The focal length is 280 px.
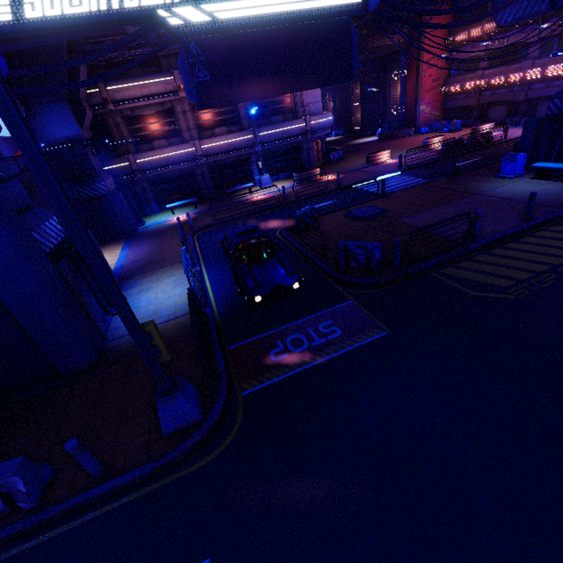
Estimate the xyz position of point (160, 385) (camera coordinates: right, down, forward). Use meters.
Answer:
(-2.48, 2.14, 5.77)

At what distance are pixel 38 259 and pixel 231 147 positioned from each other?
19.6 m

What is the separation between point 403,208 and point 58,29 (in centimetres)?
1470

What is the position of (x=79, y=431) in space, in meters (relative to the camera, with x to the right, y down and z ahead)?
(-4.62, 3.43, 6.45)

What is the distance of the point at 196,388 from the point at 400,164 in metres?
22.4

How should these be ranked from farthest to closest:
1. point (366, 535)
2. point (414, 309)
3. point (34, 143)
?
point (414, 309) → point (366, 535) → point (34, 143)

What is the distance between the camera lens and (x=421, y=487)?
15.0 ft

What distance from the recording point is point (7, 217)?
6.67 m

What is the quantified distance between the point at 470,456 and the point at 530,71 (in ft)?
122

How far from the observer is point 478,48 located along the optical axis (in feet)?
98.6

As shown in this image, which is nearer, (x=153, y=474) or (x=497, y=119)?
(x=153, y=474)

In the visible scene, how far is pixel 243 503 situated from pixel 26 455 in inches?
201

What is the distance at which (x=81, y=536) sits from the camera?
484cm

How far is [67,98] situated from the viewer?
54.7 feet

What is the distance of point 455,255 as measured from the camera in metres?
10.1

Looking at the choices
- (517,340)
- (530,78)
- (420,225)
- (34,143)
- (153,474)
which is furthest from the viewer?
(530,78)

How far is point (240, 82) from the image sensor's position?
3.97 m

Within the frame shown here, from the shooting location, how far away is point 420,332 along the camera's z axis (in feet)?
24.4

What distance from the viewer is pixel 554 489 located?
4.25 meters

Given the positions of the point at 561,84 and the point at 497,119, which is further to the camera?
the point at 497,119

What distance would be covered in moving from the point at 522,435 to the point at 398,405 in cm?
201

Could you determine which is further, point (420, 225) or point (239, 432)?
point (420, 225)

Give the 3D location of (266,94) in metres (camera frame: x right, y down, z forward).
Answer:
(-0.23, -2.75, 4.14)
